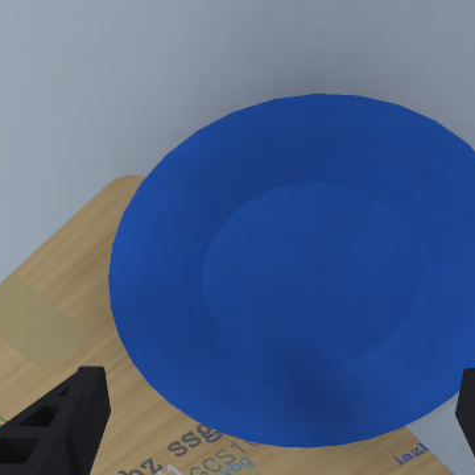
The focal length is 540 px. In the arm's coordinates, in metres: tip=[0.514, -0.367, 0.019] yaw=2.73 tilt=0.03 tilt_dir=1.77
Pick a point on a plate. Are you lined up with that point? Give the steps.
Plate: at (314, 271)
Spot straight below the gripper: (270, 252)
Gap right in the image ≈ 0.015 m
Gap up in the image ≈ -0.008 m
Image right, in the arm's axes = (cos(yaw), sin(yaw)) = (cos(2.73), sin(2.73)) = (-0.916, 0.400)
Image up, in the arm's axes = (-sin(yaw), cos(yaw)) = (-0.400, -0.916)
Move = gap right × image right + gap up × image up = 0.015 × (-0.916, 0.400) + (-0.008) × (-0.400, -0.916) = (-0.011, 0.013) m
Goal = tip + move = (0.514, -0.367) + (-0.011, 0.013) = (0.503, -0.354) m
Distance to move = √((-0.011)² + 0.013²) = 0.017 m
Lined up (within 0.02 m)? 0.017 < 0.02, so yes
